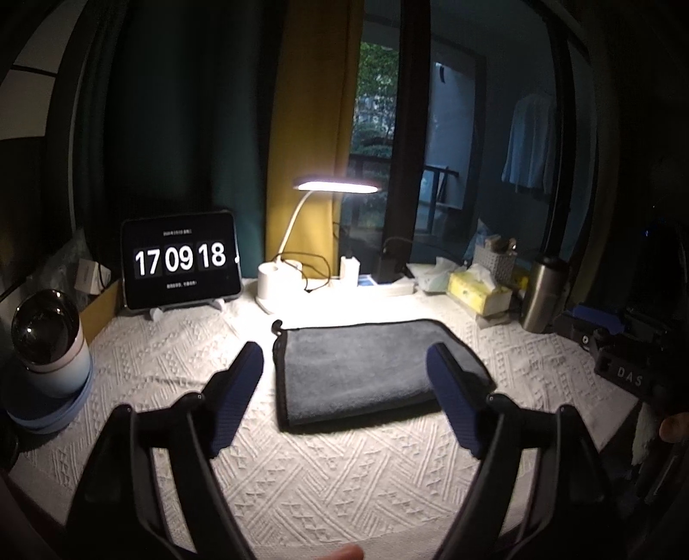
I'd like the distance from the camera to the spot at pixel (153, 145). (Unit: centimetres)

about 39.0 cm

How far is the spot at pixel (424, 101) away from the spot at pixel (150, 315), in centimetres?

about 83.7 cm

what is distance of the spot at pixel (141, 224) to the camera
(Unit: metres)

about 0.406 m

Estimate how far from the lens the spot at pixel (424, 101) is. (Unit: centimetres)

about 58.5 cm

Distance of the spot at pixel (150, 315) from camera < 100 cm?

yes

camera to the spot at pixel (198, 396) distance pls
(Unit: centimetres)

about 7.5 cm

